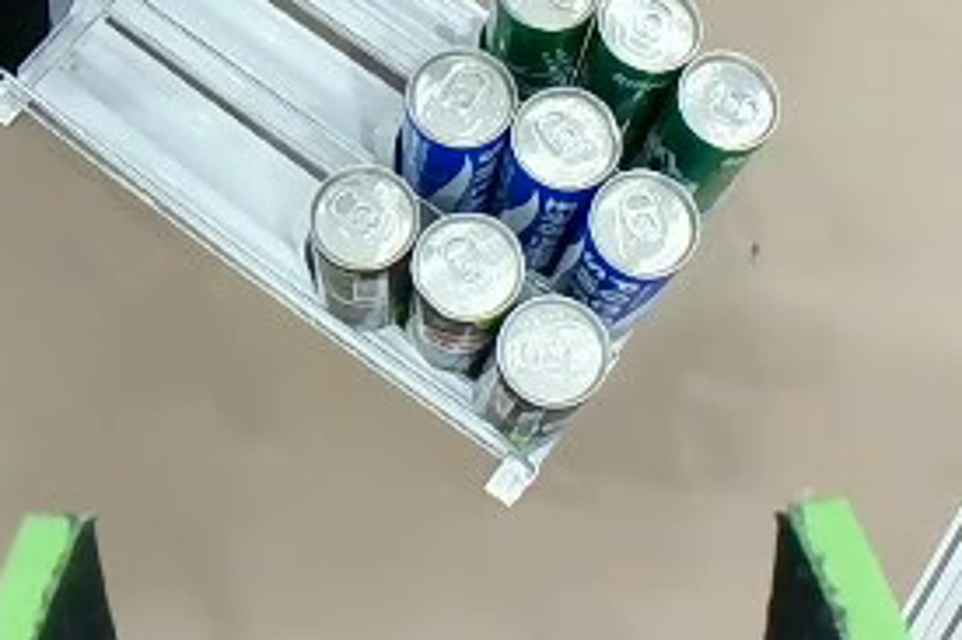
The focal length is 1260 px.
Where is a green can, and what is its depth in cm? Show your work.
Position in the image: (722, 113)
Edges: (675, 94), (753, 153)
Apparent size = sqrt((753 - 675)^2 + (153 - 94)^2) = 98 px
True size ≈ 4.7 cm
Depth = focal length * true size / apparent size = 1260 * 4.7 / 98 = 60.4 cm
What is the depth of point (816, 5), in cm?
78.0
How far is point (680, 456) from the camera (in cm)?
66.7
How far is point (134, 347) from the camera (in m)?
0.668
